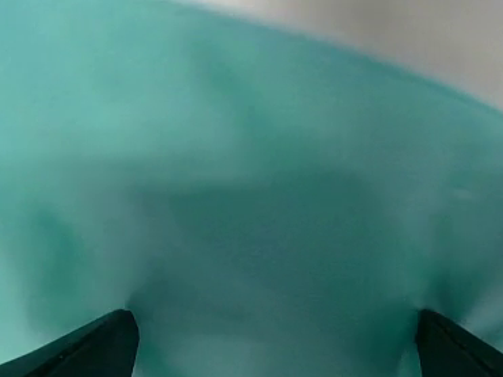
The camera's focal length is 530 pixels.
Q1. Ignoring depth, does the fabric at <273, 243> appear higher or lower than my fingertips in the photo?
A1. higher

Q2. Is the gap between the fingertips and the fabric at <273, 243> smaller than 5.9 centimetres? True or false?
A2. true

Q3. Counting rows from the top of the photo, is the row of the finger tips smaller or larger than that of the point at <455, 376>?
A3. smaller

